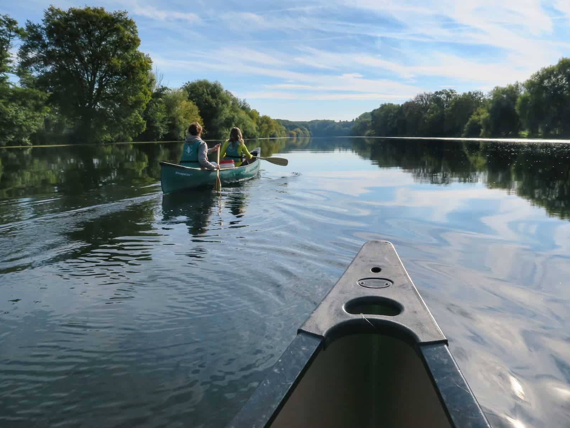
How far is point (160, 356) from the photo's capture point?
2.74m

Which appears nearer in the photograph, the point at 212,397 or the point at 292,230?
the point at 212,397

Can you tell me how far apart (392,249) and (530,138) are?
56694 mm

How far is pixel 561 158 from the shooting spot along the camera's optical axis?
1972 cm

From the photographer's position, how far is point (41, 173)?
46.2 feet

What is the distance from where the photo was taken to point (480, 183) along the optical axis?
1170 centimetres

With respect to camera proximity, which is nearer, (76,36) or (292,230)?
(292,230)

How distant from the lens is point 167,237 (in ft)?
19.3

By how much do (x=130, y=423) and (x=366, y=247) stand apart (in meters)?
2.00

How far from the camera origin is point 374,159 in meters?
22.7

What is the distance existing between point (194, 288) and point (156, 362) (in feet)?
4.27

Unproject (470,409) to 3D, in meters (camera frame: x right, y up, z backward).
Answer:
(0.61, -0.64, -1.39)

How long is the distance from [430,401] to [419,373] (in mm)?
140

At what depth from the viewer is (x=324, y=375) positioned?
188 cm

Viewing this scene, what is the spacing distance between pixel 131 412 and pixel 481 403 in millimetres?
1917

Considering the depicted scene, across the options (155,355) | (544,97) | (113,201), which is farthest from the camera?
(544,97)

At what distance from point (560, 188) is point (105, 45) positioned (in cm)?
3751

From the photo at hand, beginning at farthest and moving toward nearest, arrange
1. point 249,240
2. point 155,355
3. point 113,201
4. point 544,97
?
1. point 544,97
2. point 113,201
3. point 249,240
4. point 155,355

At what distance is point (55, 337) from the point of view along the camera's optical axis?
3.01 meters

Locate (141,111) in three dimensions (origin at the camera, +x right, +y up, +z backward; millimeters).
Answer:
(-13578, 9699, -39267)

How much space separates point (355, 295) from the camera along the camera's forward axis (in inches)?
90.9

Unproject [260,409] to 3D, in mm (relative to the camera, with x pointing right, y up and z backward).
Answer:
(-83, -661, -1412)

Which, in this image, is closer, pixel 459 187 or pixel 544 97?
pixel 459 187
